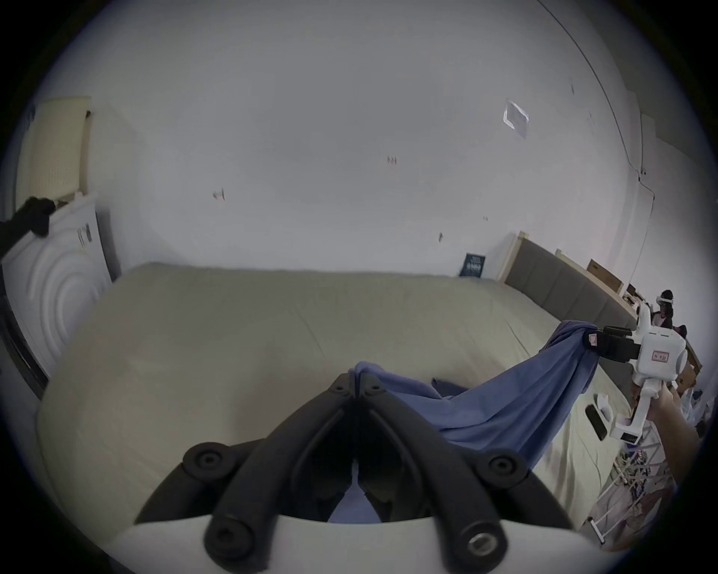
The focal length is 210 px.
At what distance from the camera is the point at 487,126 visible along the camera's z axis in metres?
0.714

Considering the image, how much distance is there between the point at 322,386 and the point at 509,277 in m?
1.287

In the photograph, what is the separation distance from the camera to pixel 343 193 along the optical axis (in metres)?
0.764

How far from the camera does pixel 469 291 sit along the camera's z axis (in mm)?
917

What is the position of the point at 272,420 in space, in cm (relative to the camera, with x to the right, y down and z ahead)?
(-15.0, 22.8, 29.9)

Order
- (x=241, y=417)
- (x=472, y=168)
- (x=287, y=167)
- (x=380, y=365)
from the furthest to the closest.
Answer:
1. (x=472, y=168)
2. (x=287, y=167)
3. (x=380, y=365)
4. (x=241, y=417)

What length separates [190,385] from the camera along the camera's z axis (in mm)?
294

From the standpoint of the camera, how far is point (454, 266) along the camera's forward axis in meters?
1.105

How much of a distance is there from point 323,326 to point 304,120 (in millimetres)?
700

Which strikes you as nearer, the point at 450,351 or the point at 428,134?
the point at 450,351

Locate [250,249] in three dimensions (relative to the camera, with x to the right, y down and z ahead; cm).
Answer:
(-44.0, -15.3, 77.5)

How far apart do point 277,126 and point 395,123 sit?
0.445m

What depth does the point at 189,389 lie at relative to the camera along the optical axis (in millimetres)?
288

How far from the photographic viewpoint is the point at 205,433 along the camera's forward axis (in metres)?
0.233

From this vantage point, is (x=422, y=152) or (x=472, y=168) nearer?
(x=422, y=152)

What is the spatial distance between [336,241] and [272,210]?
0.939 ft

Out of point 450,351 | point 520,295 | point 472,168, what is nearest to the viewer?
point 450,351

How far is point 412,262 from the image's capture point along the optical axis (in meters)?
1.014

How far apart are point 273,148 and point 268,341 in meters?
0.645

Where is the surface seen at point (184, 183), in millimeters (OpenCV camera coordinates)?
(-666, -397, 560)

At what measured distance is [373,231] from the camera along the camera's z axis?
880 mm

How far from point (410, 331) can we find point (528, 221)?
4.156 ft

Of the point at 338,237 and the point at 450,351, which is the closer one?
the point at 450,351
